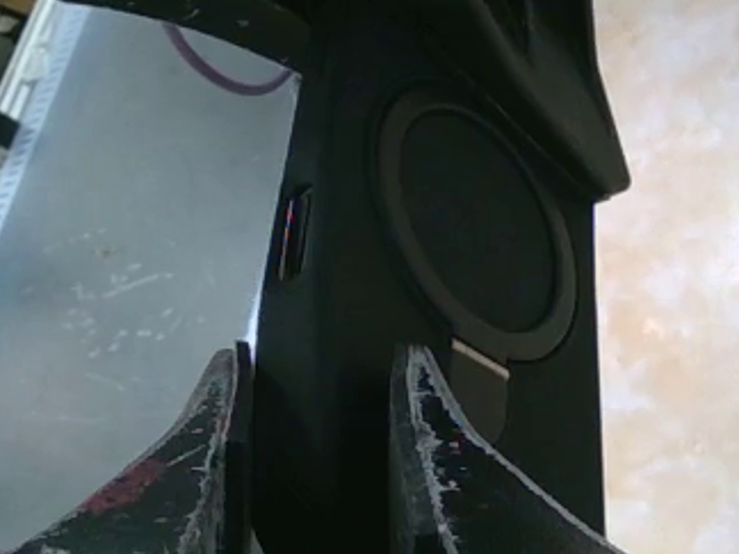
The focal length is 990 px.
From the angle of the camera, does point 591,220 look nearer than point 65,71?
Yes

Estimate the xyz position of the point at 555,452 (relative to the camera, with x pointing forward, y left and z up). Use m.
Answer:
(0.175, -0.033, -0.031)

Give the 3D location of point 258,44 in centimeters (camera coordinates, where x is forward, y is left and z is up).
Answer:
(19.4, 2.2, 4.6)

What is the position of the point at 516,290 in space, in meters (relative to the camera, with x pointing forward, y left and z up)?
(0.182, -0.027, -0.002)

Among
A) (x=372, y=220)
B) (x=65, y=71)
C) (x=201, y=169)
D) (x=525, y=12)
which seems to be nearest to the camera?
(x=372, y=220)

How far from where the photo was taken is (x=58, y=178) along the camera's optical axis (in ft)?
2.549

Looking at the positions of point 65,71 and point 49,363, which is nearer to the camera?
point 49,363

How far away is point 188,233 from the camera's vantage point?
621 mm

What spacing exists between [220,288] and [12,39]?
307.8 centimetres

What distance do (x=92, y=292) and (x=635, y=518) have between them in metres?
0.423

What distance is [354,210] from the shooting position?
0.159 metres

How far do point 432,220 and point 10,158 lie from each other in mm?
761

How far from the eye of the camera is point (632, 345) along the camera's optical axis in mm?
391

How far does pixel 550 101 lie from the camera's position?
0.195m

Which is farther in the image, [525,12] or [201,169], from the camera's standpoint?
[201,169]

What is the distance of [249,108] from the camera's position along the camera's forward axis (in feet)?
2.111

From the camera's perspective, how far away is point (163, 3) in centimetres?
18.1

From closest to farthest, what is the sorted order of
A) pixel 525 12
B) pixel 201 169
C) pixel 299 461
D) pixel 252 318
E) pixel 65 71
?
pixel 299 461 → pixel 525 12 → pixel 252 318 → pixel 201 169 → pixel 65 71

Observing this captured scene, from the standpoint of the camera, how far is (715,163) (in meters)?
0.402

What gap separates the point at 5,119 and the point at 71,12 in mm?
130

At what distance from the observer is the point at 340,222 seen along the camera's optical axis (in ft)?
0.512

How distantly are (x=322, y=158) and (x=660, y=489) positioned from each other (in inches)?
9.73

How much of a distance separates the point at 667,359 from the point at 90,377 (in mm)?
377
